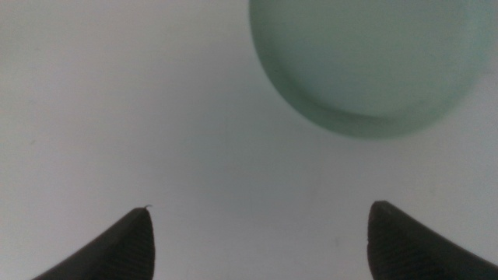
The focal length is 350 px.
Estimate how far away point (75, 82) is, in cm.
26.1
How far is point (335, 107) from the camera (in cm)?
27.3
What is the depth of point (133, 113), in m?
0.265
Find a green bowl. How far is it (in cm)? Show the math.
Pixel: (373, 63)
Endpoints: (264, 69), (480, 69)
Apparent size = 480 - 264 = 216 px
True size ≈ 17.5 cm
Depth = focal length × true size / apparent size = 350 × 17.5 / 216 = 28.4 cm
